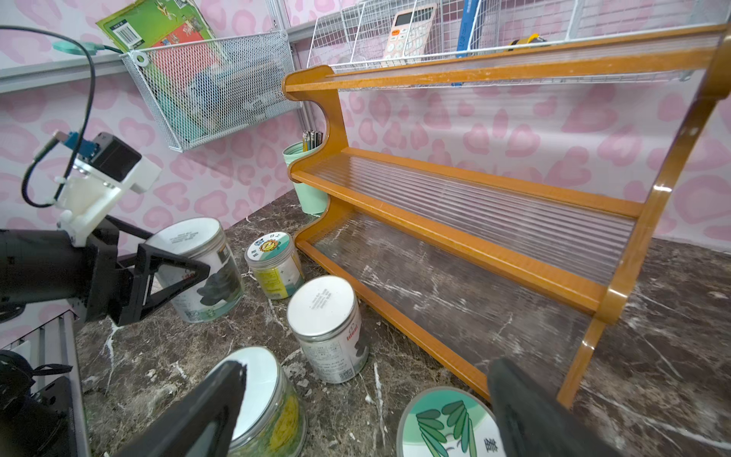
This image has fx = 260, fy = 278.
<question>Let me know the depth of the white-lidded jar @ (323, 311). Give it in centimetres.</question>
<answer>About 30.0 centimetres.</answer>
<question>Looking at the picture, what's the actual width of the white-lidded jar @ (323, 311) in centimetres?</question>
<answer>About 7.5 centimetres.</answer>
